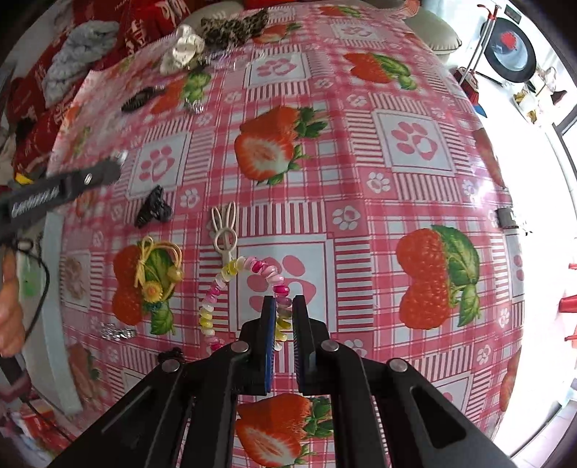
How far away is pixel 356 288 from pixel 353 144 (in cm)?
11.6

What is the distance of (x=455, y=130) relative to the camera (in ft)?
0.57

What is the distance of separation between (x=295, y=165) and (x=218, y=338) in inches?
5.64

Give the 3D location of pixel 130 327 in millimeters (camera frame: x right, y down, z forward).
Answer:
(-145, 84, 156)

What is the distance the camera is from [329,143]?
0.18 meters

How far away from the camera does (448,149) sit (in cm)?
16.7

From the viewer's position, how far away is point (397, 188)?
161 mm

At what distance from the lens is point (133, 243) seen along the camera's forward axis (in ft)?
0.58

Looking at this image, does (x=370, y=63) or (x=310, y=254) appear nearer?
(x=310, y=254)

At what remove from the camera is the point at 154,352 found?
0.486 ft

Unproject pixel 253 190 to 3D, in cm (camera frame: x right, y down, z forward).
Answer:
(-2.7, -3.4, 17.3)

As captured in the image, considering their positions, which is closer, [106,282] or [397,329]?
[397,329]

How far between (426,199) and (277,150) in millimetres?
130

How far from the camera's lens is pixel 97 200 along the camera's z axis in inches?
7.81

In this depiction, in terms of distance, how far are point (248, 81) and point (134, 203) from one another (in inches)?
7.22

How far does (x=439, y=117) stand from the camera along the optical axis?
177 millimetres

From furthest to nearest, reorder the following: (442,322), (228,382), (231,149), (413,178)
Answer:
1. (231,149)
2. (413,178)
3. (442,322)
4. (228,382)

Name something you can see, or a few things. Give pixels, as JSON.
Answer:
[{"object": "coiled bead bracelet", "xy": [230, 290]}]
